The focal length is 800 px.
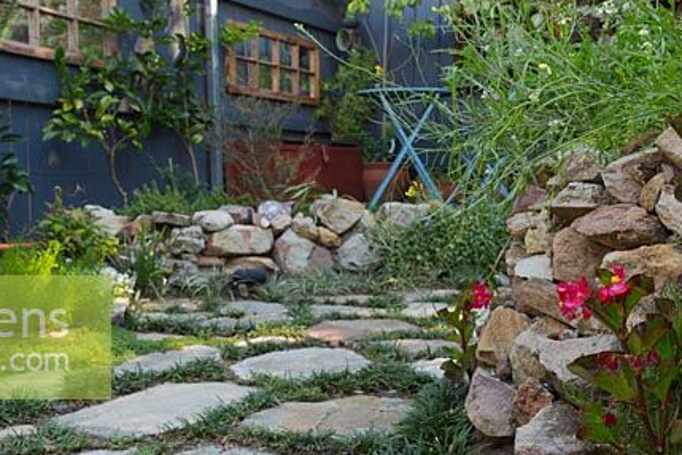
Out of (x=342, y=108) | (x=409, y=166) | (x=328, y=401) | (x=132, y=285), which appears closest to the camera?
(x=328, y=401)

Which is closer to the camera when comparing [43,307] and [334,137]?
[43,307]

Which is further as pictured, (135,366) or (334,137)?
(334,137)

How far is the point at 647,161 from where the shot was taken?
181 cm

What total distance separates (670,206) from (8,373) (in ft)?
7.52

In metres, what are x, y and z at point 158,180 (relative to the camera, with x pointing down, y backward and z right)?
(-0.37, -6.46, -1.46)

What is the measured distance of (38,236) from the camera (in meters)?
5.02

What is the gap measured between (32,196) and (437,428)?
4.14 meters

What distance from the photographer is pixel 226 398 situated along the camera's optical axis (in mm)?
2488

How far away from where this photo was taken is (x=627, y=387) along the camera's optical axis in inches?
51.8

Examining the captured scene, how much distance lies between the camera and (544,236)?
2.08 meters

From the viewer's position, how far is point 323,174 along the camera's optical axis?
25.1 ft

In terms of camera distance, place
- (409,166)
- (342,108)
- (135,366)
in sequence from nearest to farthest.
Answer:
(135,366) < (409,166) < (342,108)

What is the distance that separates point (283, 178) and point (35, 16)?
82.0 inches

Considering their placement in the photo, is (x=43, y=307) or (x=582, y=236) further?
(x=43, y=307)

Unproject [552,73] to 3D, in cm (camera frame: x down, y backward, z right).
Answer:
(-40, -211, 56)

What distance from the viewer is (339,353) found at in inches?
120

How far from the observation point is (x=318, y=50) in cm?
826

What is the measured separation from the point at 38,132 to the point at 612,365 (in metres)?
4.89

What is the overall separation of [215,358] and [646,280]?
192 centimetres

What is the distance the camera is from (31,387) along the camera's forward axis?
2657 millimetres

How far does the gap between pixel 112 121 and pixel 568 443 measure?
187 inches

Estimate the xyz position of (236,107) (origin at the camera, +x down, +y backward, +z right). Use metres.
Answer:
(-1.01, -6.80, -0.88)
